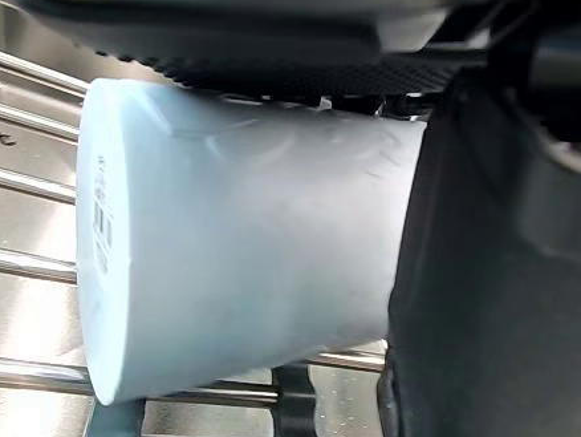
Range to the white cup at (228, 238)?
about 7.5 cm
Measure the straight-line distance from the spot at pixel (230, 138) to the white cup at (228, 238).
about 2.0 cm
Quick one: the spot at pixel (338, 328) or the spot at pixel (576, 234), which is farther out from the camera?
the spot at pixel (338, 328)
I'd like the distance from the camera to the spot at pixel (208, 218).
about 7.4 cm
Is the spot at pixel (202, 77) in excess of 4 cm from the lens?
yes
